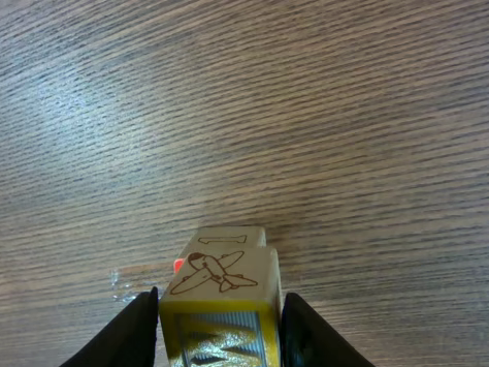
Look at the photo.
fingertips to the small wooden cube at (219, 304): Right 0.0 cm, up 0.9 cm, back 0.8 cm
